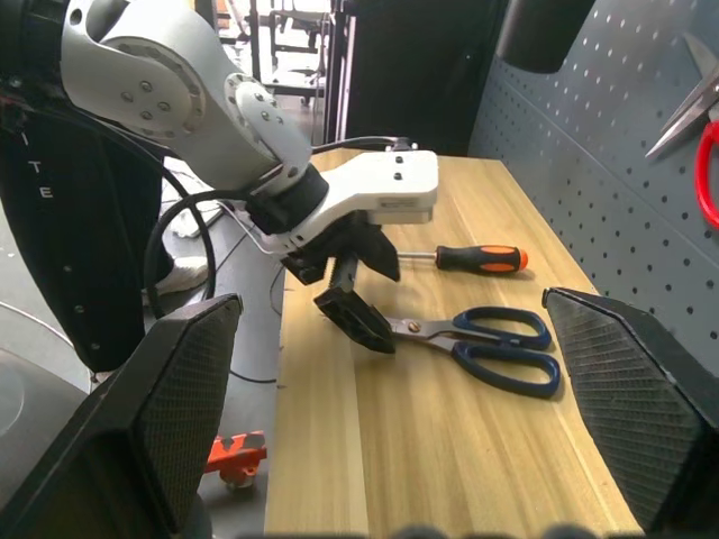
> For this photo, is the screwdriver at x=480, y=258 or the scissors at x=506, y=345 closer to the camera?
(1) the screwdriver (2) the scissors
(2) the scissors
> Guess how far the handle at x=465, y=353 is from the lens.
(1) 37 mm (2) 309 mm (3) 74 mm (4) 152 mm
(2) 309 mm
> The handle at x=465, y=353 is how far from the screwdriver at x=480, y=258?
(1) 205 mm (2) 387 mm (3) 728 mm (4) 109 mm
(4) 109 mm
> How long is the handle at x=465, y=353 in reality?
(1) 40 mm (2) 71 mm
(2) 71 mm
